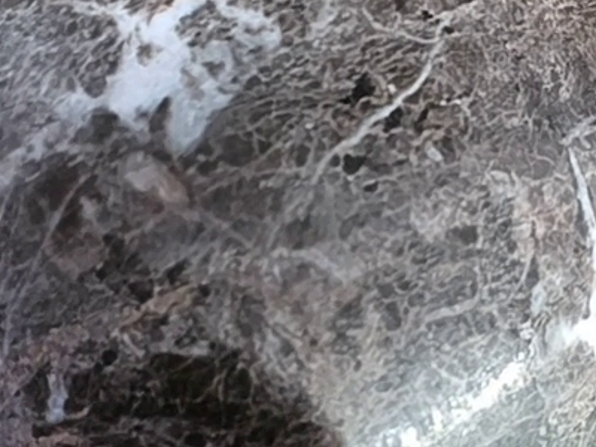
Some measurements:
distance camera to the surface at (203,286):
9 centimeters.
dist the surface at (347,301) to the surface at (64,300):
5 centimeters.
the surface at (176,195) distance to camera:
9 centimeters.
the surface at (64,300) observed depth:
8 centimeters.
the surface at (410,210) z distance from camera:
10 centimeters.
